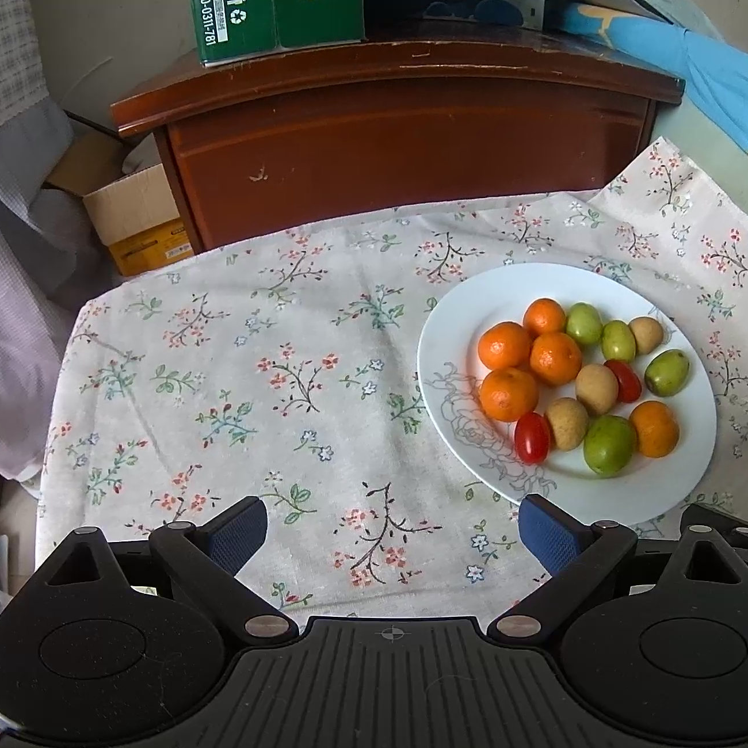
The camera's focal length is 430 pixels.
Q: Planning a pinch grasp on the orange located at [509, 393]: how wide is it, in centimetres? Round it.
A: 3
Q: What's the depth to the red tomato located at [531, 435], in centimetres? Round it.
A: 22
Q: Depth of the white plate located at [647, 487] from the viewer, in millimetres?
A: 210
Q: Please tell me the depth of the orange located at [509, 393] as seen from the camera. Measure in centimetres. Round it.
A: 23
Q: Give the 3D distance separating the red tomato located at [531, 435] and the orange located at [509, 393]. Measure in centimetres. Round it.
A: 3
